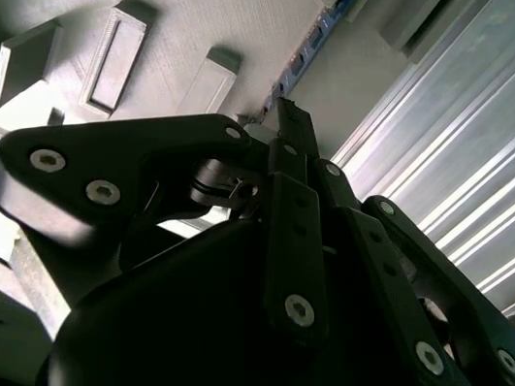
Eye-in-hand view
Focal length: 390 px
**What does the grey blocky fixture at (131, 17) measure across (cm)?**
1.8 cm

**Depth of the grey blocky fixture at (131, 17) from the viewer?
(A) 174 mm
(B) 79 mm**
(A)

